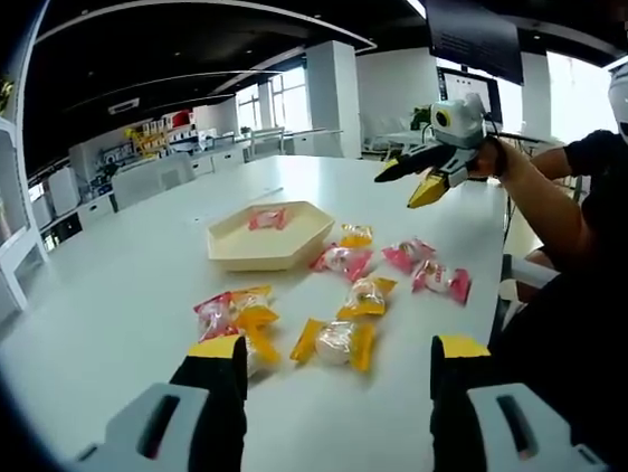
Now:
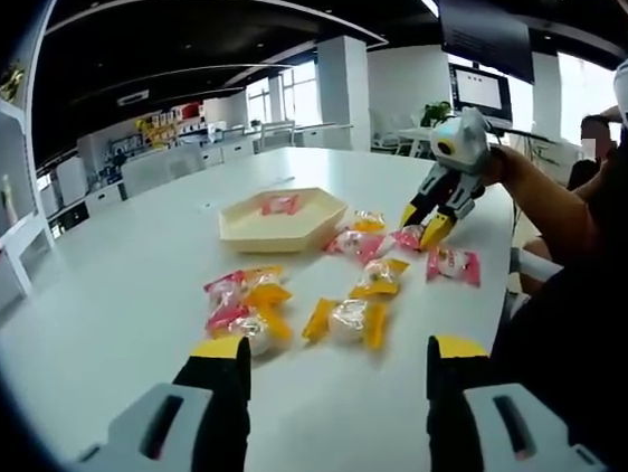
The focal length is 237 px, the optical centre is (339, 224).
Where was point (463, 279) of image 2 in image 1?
[450, 296]
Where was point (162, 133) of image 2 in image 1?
[153, 141]
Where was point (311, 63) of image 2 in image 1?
[300, 68]
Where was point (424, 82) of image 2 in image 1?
[412, 85]
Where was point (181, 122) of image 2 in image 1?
[171, 130]
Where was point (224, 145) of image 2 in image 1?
[214, 154]
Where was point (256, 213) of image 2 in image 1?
[244, 227]
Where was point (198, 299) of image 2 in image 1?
[188, 319]
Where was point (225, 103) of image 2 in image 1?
[215, 110]
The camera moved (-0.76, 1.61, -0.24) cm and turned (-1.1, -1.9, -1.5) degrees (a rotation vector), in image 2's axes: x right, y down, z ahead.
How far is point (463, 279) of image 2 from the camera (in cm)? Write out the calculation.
In image 1: (450, 296)
Lens distortion: too large to triangulate
Depth by eye ≈ 23.7 cm
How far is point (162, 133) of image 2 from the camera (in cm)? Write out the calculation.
In image 1: (153, 141)
Lens distortion: too large to triangulate
Depth by eye ≈ 470.5 cm
